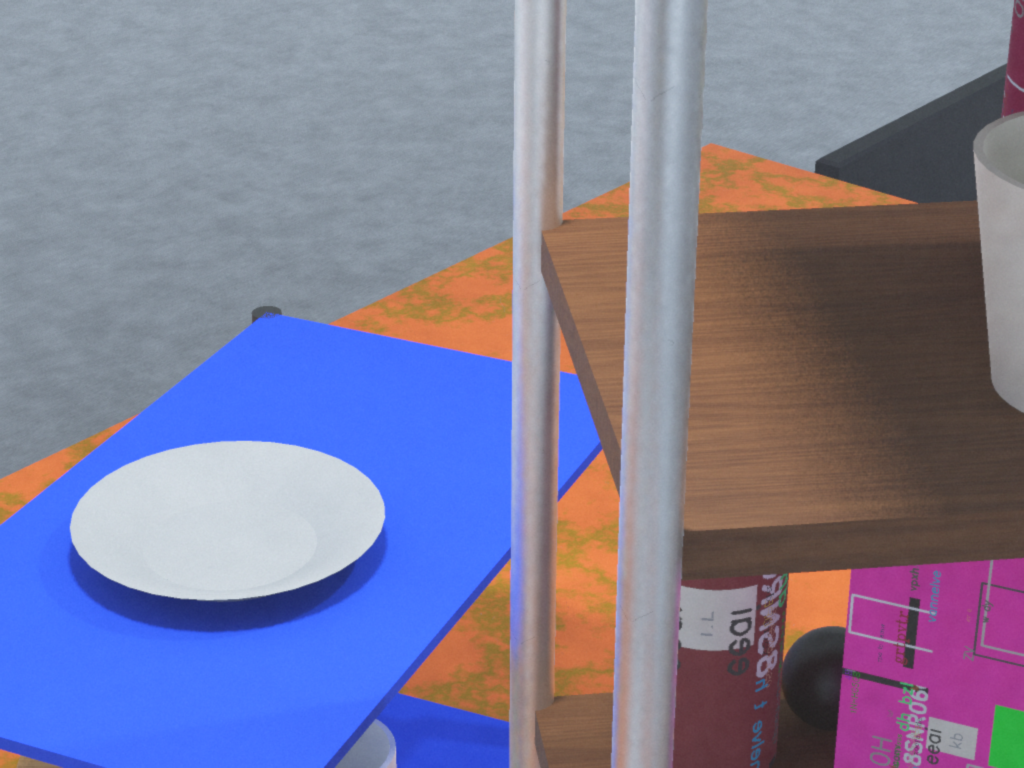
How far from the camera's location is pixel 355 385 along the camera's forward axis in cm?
121.0

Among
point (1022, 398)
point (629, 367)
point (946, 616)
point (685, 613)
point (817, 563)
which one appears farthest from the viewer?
point (685, 613)

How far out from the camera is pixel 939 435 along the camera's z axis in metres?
0.722

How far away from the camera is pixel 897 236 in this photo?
861mm

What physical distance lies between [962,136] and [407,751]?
5.528ft

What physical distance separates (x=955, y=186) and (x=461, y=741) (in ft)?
5.479

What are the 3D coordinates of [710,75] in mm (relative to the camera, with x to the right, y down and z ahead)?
(418, -650, 4868)

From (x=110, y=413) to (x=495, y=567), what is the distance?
2.518 meters

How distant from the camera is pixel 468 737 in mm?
1330

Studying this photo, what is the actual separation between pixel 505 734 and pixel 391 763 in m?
0.179

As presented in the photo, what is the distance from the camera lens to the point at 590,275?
828mm

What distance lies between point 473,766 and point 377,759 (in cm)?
11.6

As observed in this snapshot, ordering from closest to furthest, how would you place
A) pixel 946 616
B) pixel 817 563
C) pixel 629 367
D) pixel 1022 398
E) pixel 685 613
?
pixel 629 367 < pixel 817 563 < pixel 1022 398 < pixel 946 616 < pixel 685 613

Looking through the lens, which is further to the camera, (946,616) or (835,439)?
(946,616)

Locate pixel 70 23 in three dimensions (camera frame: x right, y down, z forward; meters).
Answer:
(-0.984, -0.803, 5.148)

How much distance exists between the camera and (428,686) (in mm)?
1386

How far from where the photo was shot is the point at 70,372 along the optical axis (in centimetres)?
361.9

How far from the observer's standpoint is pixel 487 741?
1326mm

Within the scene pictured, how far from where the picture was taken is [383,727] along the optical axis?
1.189 m

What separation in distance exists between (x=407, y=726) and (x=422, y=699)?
0.093ft

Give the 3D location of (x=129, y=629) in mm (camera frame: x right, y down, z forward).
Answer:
(-166, 107, 1003)

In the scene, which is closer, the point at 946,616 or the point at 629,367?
the point at 629,367
